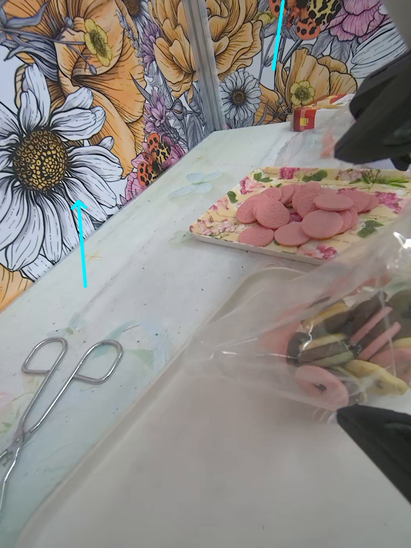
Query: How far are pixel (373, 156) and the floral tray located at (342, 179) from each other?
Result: 369mm
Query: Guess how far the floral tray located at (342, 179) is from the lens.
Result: 420mm
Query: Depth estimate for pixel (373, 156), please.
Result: 96mm
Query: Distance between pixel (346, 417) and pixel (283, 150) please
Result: 573mm
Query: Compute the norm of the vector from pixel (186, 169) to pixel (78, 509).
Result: 596mm
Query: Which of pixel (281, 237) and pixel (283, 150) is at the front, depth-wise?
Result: Pixel (281, 237)
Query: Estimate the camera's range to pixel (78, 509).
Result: 176mm
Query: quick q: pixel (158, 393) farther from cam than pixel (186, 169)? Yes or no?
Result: No
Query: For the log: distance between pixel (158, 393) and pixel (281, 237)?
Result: 225mm
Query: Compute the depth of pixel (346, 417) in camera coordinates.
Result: 89mm
